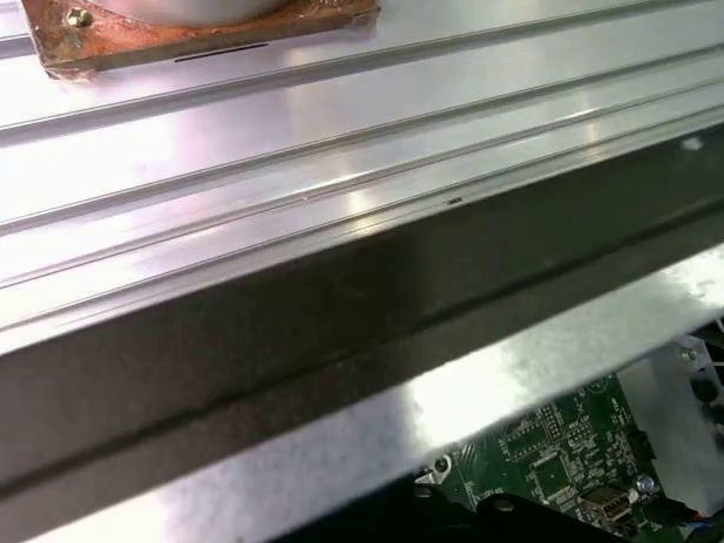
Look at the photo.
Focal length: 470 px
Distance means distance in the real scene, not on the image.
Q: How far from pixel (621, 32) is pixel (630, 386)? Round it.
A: 8 inches
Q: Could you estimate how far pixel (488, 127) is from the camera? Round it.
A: 10 inches
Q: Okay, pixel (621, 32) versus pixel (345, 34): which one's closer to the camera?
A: pixel (345, 34)
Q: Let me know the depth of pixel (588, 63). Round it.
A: 11 inches
